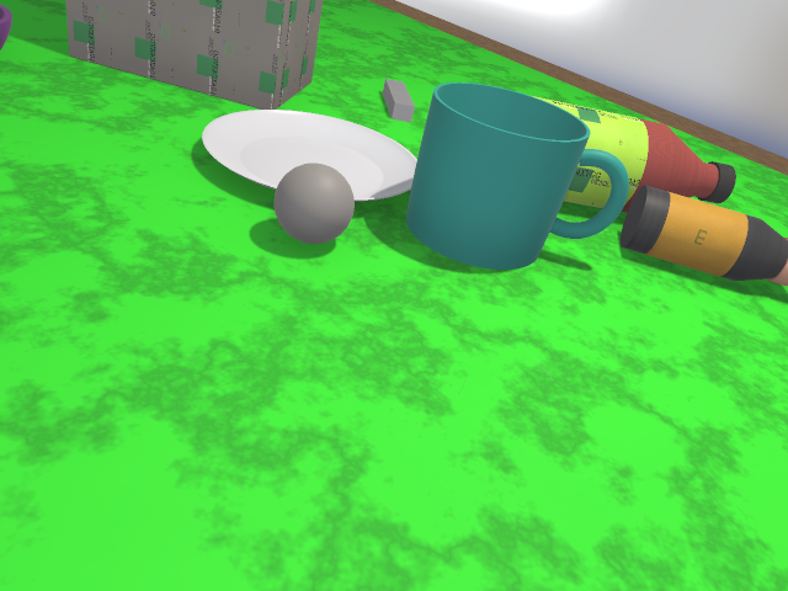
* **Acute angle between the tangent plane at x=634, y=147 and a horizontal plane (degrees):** 50 deg
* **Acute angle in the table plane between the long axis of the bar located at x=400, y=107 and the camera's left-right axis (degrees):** 83 deg
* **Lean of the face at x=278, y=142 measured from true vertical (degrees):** 89 deg
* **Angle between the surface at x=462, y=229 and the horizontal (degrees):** 87 deg
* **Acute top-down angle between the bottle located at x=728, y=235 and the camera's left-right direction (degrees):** 14 deg
